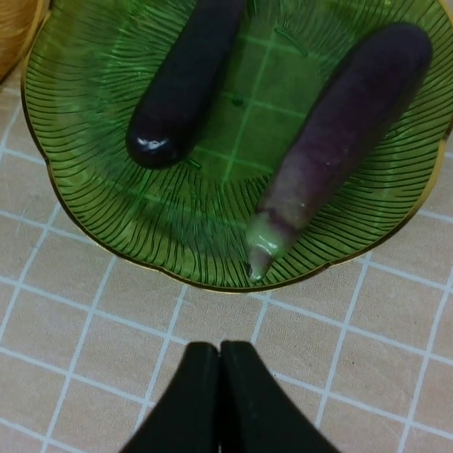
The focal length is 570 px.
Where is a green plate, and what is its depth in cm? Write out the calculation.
Location: (99, 158)
Opposite edges: (38, 146), (444, 146)
Apparent span = 444 − 38 = 406 px
Actual span ≈ 23.4 cm
Distance from the camera = focal length × actual span ÷ apparent span = 570 × 23.4 ÷ 406 = 32.9 cm
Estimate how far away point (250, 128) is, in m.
0.37
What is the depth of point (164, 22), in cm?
38.0
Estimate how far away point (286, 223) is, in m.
0.32
